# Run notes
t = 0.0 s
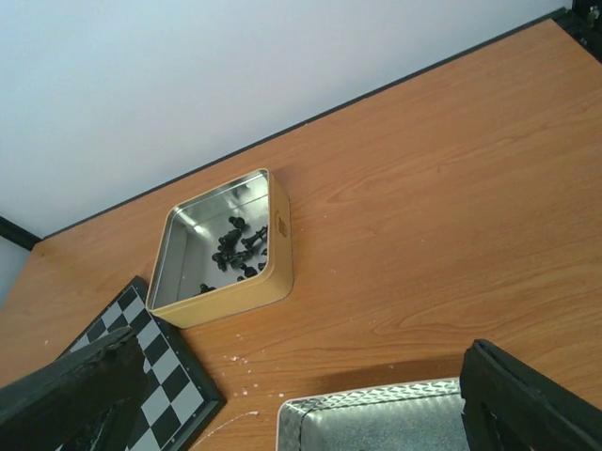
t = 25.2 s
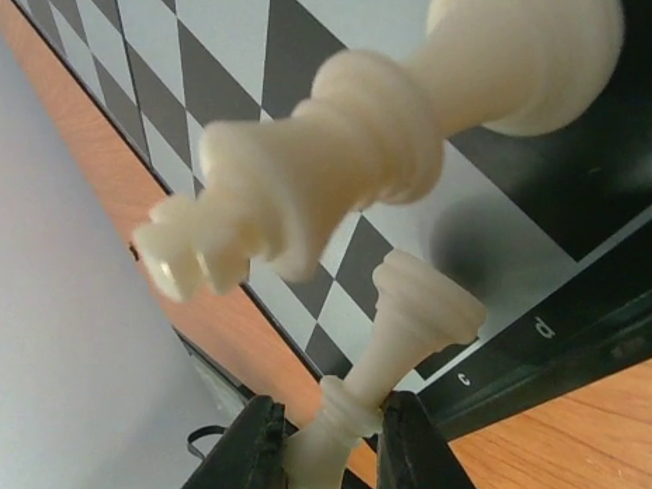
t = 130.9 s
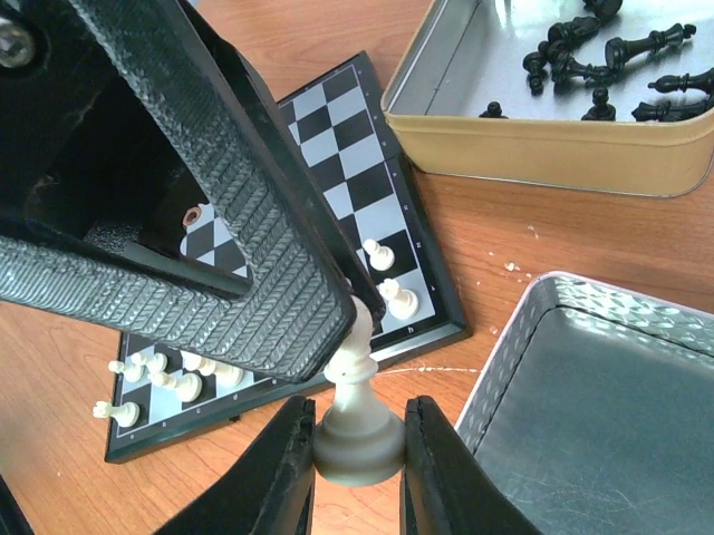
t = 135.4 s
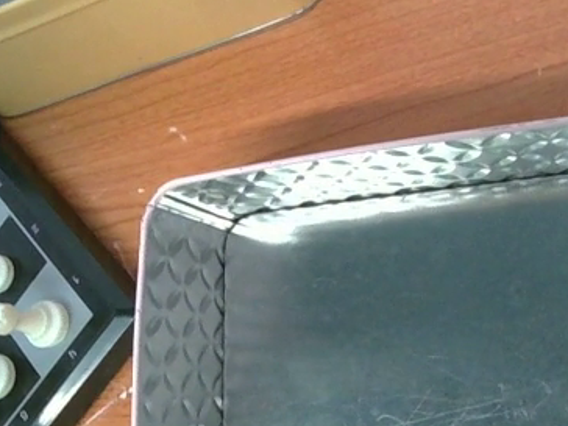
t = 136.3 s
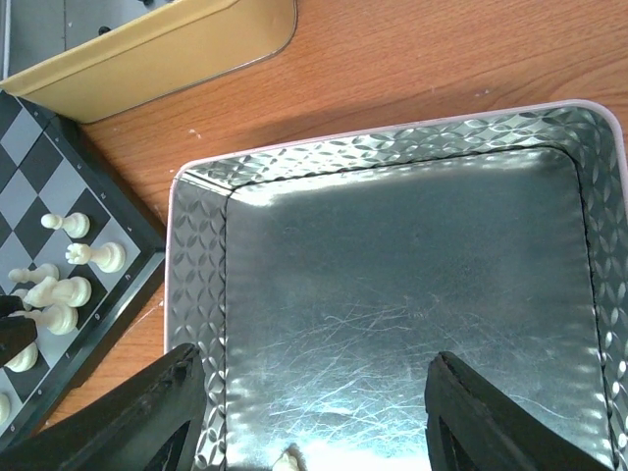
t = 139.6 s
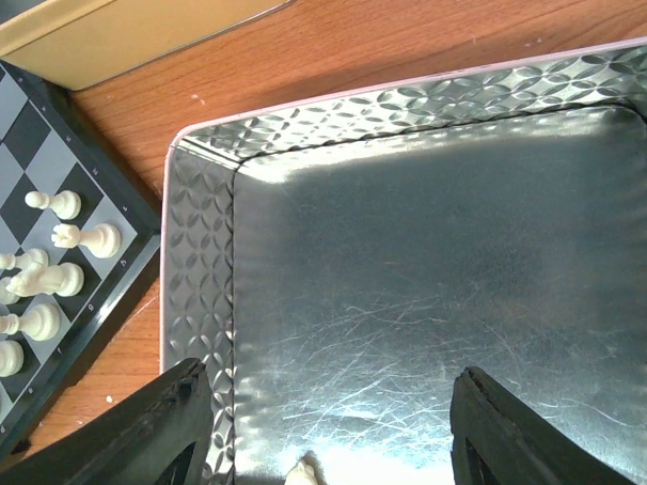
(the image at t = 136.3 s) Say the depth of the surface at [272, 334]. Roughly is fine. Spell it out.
One hundred ninety-eight millimetres.
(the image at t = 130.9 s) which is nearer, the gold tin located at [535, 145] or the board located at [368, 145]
The gold tin.
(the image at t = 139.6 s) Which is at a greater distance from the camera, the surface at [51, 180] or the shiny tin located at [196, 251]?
The surface at [51, 180].
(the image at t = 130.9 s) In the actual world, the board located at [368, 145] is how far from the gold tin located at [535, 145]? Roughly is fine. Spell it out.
One hundred thirty-three millimetres.
